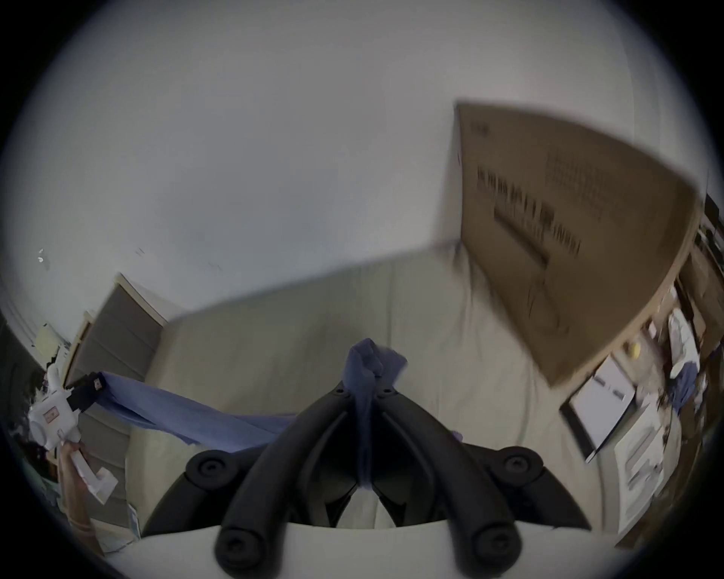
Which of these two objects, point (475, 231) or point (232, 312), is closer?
point (475, 231)

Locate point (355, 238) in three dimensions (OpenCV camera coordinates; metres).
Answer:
(-0.022, -0.175, 0.714)

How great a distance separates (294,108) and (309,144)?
0.369 feet

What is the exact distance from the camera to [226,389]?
0.495 metres

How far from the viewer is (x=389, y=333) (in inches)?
20.74

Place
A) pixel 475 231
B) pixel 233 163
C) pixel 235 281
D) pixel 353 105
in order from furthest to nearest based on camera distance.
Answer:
pixel 235 281, pixel 475 231, pixel 233 163, pixel 353 105

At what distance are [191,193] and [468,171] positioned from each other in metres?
0.875

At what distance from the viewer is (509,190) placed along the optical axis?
0.385 metres

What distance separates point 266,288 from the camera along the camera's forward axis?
0.776m

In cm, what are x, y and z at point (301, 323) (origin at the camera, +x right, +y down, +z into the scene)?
(-17.7, 9.8, 61.4)

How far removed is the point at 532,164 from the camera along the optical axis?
279 millimetres

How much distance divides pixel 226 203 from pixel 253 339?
440 mm

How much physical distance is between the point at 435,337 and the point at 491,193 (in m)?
0.406

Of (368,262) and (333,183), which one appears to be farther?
(368,262)

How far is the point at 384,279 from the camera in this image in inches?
26.28

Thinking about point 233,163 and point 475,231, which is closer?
point 233,163

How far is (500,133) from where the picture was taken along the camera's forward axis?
327 millimetres

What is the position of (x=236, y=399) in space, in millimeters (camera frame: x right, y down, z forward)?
(-337, 296, 469)

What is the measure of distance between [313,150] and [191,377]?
819mm

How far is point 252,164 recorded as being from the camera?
1.616 feet

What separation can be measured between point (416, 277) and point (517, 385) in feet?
1.366

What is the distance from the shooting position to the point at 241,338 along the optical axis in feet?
2.046

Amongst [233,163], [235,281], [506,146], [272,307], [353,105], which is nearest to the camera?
[506,146]
